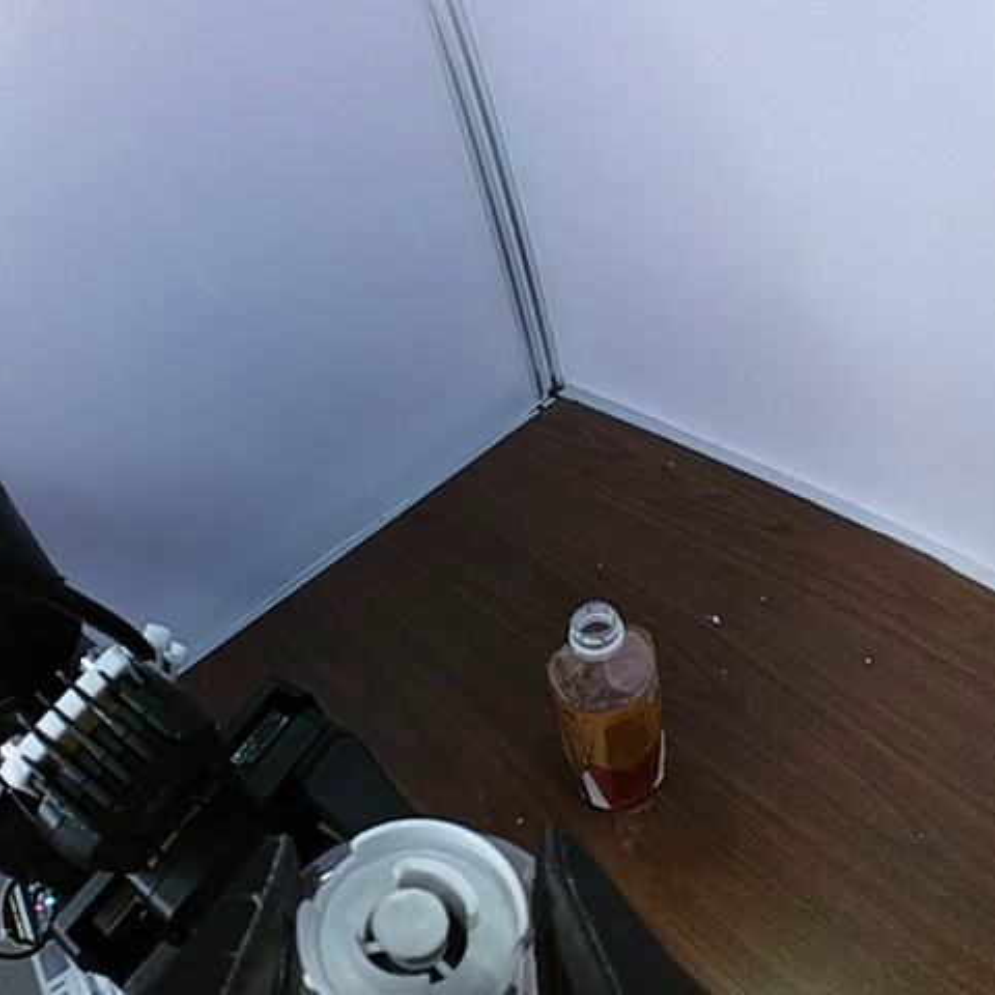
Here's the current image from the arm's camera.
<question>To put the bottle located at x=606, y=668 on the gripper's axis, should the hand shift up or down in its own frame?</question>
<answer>down</answer>
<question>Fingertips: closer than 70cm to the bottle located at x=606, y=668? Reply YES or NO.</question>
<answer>YES</answer>
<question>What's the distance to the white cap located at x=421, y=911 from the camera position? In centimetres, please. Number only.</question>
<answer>7.8</answer>
